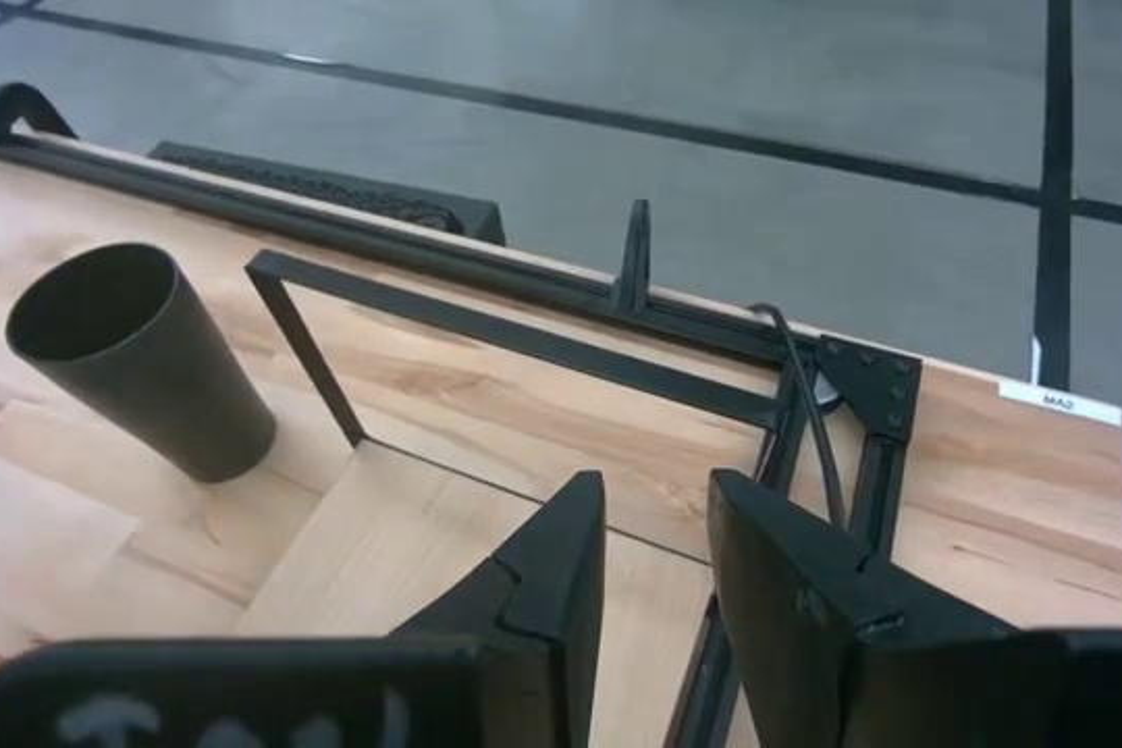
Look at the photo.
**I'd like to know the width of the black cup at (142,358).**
approximately 7.7 cm

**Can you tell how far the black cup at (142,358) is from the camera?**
approximately 30.7 cm

